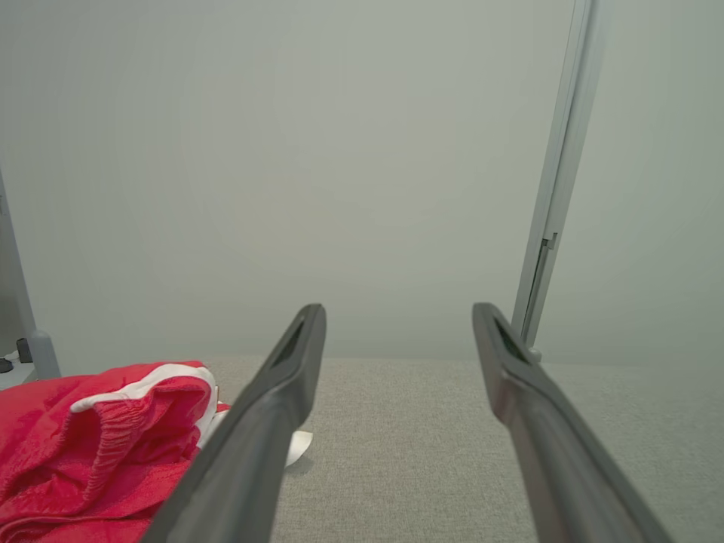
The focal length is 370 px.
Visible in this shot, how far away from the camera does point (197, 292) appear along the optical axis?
0.726 m

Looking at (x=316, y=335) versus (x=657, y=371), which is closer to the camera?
(x=316, y=335)

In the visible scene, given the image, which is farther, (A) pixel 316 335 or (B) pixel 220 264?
(B) pixel 220 264

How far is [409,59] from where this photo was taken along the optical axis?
0.613 meters

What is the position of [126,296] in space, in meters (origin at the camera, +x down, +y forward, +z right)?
(0.048, 0.730, -0.436)

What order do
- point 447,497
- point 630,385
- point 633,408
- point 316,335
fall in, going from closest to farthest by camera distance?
point 316,335
point 447,497
point 633,408
point 630,385

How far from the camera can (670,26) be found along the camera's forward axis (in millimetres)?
581

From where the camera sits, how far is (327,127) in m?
0.644

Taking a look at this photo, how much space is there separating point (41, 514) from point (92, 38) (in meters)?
0.692

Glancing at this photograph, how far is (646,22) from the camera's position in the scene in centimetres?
58.3

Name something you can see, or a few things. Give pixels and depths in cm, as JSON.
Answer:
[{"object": "garment", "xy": [76, 445], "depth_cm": 21.0}]

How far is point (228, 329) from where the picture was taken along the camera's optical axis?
74.8 cm

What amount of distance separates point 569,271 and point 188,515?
801 mm

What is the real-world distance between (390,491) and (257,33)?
0.660 meters

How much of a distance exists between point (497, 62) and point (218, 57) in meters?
0.453

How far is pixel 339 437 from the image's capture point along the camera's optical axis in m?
0.324

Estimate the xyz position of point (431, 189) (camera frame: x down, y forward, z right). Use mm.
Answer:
(-149, 670, 128)

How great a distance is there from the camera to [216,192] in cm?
67.5
